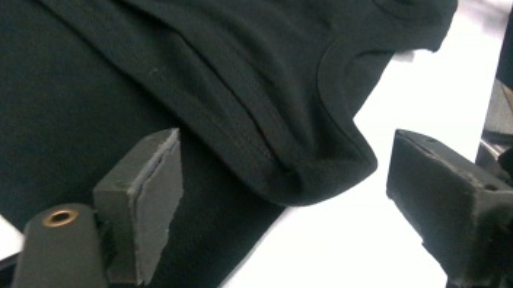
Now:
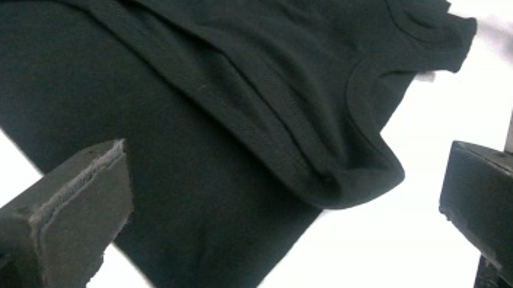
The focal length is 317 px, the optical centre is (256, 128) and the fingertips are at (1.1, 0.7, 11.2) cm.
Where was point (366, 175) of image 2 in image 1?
[332, 167]
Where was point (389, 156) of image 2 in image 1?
[361, 144]
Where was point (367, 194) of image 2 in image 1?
[334, 188]
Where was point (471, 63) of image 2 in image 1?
[451, 41]
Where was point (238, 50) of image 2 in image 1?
[196, 28]
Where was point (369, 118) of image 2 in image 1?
[341, 102]
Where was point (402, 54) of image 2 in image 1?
[380, 33]
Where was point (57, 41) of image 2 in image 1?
out of view
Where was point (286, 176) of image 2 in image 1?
[244, 171]
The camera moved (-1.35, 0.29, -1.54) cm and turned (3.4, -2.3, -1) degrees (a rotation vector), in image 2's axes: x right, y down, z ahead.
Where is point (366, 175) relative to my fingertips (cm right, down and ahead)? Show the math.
Same point in image 1: (332, 167)
Lens distortion: small
Corrected for the turn = (332, 167) rotated by (-3.4, 2.3, 1) degrees = (346, 188)
Disparity in x = 346 − 366 = -20 px
Pixels from centre = 346 − 256 = 90 px
Depth = (focal length × move right − pixels from centre × move ahead) / disparity = (317 × (-1.35) − 90 × (-1.54)) / (-20) = (-427.95 − (-138.6)) / (-20) = -289.35 / (-20) = 14.5 cm
Right of the camera = (x − centre x) × depth / focal length = (366 − 256) × 14.5 / 317 = 5.0 cm
Down from the camera = (y − centre y) × depth / focal length = (175 − 128) × 14.5 / 317 = 2.1 cm
From the fingertips = (right, down, depth) − fingertips = (5.0, 2.1, 14.5) − (1.1, 0.7, 11.2) = (3.9, 1.4, 3.3) cm
Between the fingers? no
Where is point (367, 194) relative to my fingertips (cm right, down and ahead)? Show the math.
Same point in image 1: (334, 188)
Lens distortion: small, but the parallax is too slight for a reliable depth
Depth by eye ≈ 13.9 cm
Right of the camera = (x − centre x) × depth / focal length = (367 − 256) × 13.9 / 317 = 4.9 cm
Down from the camera = (y − centre y) × depth / focal length = (194 − 128) × 13.9 / 317 = 2.9 cm
From the fingertips = (right, down, depth) − fingertips = (4.9, 2.9, 13.9) − (1.1, 0.7, 11.2) = (3.8, 2.2, 2.7) cm
Between the fingers? no
